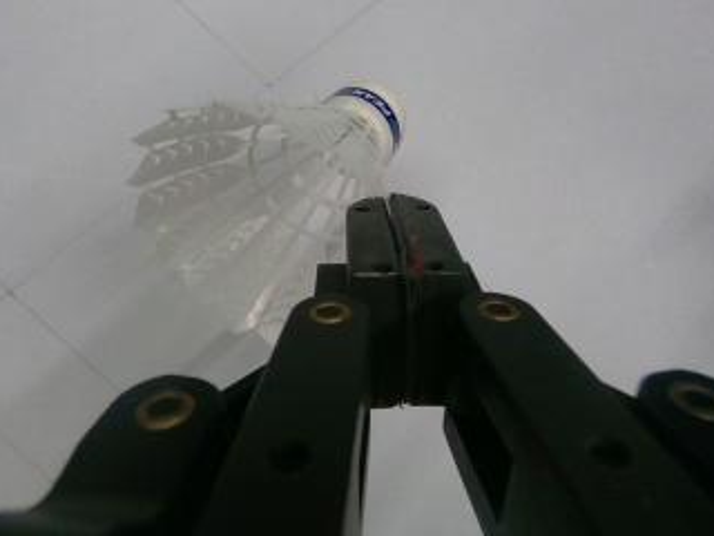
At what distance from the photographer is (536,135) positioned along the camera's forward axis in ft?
0.751

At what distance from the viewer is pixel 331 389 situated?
2.48 inches

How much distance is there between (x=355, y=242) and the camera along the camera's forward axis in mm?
100

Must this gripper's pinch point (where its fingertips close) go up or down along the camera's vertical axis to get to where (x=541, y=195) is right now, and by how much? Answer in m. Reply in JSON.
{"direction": "up", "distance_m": 0.029}

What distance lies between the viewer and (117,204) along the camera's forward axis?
17.5cm

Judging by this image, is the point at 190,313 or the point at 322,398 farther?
the point at 190,313

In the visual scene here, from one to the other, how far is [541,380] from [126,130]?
0.176 meters

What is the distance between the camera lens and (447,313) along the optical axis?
0.089 metres

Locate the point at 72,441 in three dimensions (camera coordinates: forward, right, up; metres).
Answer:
(0.152, -0.090, -0.055)

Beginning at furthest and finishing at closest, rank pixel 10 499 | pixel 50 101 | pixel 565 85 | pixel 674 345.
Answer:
1. pixel 565 85
2. pixel 674 345
3. pixel 50 101
4. pixel 10 499

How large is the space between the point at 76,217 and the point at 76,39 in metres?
0.073

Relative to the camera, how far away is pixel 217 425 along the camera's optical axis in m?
0.062

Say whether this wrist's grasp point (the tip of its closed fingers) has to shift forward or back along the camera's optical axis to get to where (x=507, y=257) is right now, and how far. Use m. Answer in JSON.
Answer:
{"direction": "forward", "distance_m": 0.100}

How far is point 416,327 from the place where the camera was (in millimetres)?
88

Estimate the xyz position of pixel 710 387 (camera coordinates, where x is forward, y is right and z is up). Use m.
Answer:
(0.063, 0.047, -0.016)

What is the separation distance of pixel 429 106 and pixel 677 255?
13.9 centimetres

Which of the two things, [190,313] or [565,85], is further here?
[565,85]

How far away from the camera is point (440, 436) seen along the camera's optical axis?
0.180 meters

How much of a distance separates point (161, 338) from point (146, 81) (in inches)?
3.96

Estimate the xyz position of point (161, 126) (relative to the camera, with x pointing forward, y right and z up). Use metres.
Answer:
(0.177, -0.071, 0.052)

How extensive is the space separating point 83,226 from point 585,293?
20.3 centimetres

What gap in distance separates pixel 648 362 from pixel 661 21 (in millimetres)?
197

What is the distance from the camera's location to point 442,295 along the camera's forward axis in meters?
0.088

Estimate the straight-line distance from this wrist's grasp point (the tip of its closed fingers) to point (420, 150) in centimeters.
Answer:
11.5

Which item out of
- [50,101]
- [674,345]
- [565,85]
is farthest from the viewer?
[565,85]

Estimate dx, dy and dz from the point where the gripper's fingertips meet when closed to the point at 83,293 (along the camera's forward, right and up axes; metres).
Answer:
(0.057, -0.098, -0.013)

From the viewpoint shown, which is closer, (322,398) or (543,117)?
(322,398)
